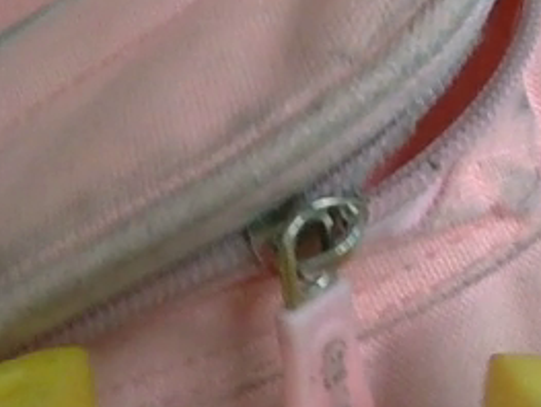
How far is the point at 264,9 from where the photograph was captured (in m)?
0.095

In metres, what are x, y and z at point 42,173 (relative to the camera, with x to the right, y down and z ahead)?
(-0.027, -0.004, 0.097)

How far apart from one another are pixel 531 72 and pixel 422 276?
0.035 metres

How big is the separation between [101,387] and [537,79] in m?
0.074

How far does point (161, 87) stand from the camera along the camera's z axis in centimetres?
9.5

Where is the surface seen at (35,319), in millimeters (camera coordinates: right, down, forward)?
(-25, 12, 90)

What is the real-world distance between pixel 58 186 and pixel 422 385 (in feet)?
0.169

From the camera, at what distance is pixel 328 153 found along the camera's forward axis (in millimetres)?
84

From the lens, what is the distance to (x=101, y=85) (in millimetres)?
101

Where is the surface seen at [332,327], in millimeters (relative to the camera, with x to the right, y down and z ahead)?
(7, 14, 99)

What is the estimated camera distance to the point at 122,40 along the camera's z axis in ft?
0.341

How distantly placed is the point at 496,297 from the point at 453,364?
10 mm

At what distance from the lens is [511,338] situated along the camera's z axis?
4.18 inches

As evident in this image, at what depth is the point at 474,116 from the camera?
0.109 metres

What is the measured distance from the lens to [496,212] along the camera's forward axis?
10.9cm

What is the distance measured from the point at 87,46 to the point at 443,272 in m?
0.055

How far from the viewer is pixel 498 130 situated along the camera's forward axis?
0.112m

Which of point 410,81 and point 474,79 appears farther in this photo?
point 474,79

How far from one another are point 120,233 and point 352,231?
0.027m
